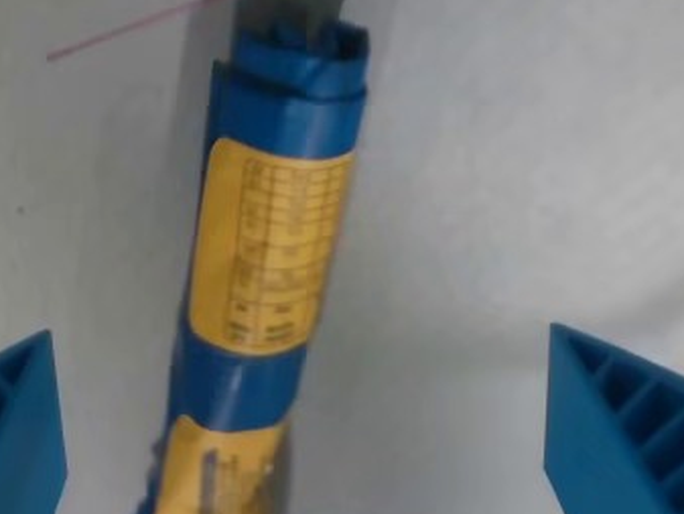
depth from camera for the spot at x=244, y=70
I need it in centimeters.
Depth: 27.1 cm.
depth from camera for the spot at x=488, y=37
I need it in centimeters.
Depth: 29.6 cm.
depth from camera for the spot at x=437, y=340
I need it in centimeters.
Depth: 32.5 cm.
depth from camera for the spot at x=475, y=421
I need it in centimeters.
Depth: 33.5 cm.
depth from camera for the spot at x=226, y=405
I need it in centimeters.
Depth: 28.9 cm.
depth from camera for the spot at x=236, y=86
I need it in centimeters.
Depth: 26.9 cm.
